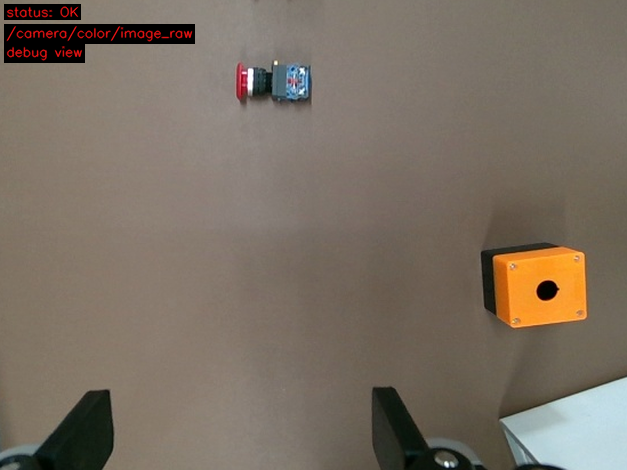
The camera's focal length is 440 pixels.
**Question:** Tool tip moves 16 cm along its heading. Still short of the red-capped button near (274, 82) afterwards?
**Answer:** Yep

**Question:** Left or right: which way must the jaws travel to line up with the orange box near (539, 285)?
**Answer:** Right

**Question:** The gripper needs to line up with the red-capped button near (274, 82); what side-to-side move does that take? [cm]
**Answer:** 1.8 cm to the right

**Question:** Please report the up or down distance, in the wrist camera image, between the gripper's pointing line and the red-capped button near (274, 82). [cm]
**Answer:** 18.3 cm up

